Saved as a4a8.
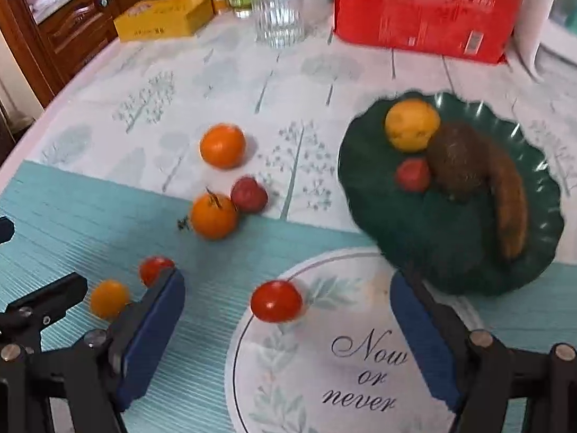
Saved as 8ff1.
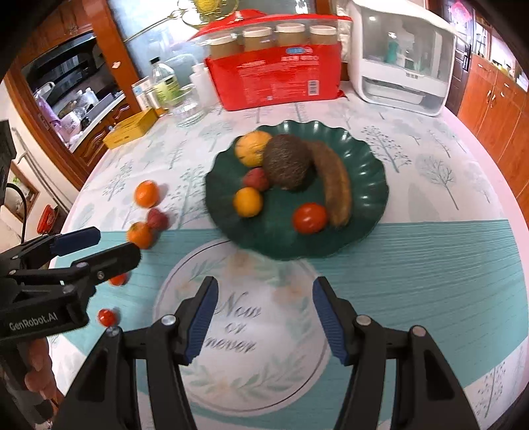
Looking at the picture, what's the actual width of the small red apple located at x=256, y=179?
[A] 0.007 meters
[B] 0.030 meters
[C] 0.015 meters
[B]
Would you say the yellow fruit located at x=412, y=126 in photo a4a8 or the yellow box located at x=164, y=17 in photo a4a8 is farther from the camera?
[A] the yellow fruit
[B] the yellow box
[B]
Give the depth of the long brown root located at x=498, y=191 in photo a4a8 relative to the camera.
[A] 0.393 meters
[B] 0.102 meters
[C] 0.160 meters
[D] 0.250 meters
[D]
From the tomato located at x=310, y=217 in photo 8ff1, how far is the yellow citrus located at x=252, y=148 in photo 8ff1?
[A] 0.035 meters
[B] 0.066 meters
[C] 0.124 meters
[C]
